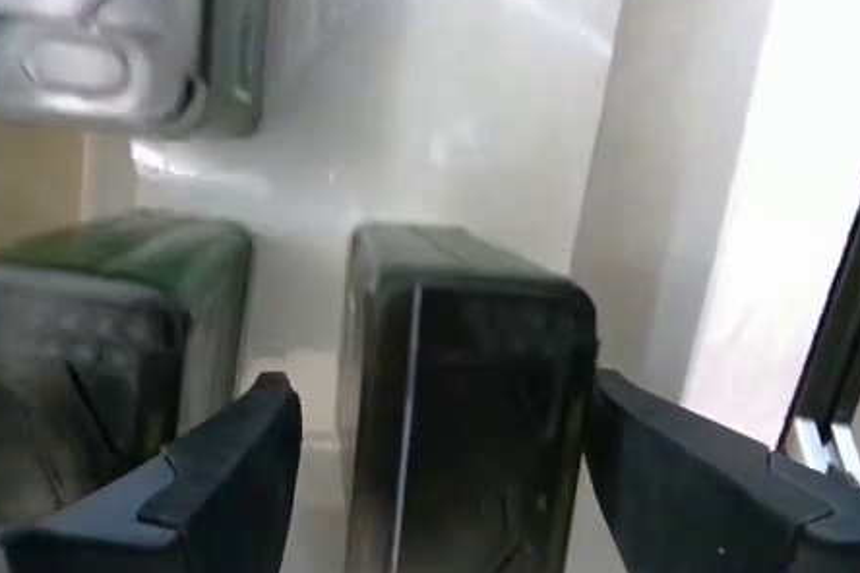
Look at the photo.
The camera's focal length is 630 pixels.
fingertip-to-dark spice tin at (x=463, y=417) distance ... 2.4 cm.
